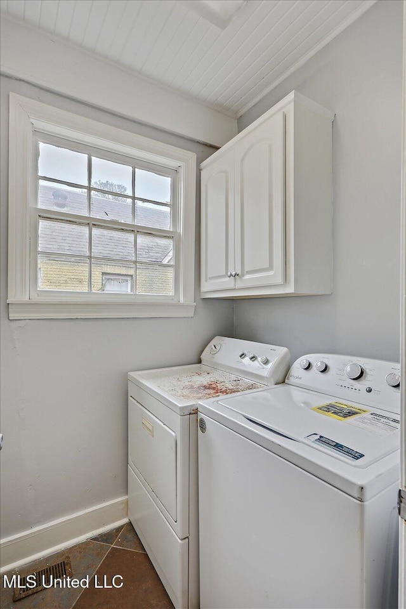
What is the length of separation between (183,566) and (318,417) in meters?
0.85

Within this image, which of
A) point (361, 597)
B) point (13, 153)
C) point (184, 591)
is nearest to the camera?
point (361, 597)

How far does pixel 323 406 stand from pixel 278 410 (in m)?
0.19

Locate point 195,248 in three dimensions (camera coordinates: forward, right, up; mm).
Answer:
(2137, -51, 393)

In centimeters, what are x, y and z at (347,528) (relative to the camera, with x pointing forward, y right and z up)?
(68, 32, -50)

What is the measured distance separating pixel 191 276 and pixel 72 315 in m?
0.80

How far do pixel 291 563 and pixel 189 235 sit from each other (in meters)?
1.76

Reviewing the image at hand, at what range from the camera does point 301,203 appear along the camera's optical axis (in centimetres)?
146

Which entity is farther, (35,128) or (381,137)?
(35,128)

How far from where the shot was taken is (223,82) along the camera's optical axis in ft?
6.31

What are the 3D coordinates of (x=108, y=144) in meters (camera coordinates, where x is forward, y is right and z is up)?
(1.83, -0.57, 0.96)

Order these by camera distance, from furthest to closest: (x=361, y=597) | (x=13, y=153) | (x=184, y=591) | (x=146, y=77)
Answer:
(x=146, y=77)
(x=13, y=153)
(x=184, y=591)
(x=361, y=597)

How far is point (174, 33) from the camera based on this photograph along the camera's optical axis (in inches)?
62.0

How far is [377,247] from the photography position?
1.37 m

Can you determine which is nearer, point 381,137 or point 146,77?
point 381,137

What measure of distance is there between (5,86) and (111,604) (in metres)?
2.47

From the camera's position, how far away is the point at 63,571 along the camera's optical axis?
148cm

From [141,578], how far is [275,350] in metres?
1.27

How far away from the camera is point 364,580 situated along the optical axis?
0.65 m

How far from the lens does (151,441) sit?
1.49 metres

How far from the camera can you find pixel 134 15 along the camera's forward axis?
4.83 ft

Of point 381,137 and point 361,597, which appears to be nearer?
point 361,597

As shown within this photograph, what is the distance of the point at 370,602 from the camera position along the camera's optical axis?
0.66 metres
